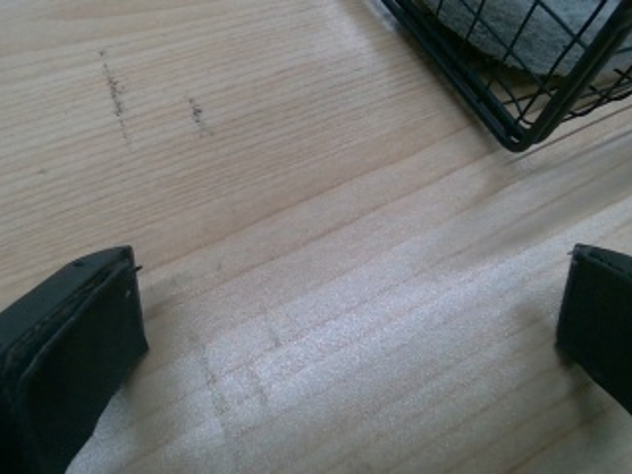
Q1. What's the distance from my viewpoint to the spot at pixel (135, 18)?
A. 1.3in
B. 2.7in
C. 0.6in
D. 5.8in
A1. D. 5.8in

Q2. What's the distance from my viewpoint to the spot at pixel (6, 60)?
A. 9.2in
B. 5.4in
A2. B. 5.4in

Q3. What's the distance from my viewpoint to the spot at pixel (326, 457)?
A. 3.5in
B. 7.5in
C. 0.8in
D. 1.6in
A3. A. 3.5in

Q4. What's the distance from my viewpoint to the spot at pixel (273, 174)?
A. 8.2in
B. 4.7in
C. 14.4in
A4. B. 4.7in

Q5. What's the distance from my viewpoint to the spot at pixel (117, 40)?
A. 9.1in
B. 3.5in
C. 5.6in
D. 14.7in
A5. C. 5.6in

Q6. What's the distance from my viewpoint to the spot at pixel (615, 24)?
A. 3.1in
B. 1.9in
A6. A. 3.1in

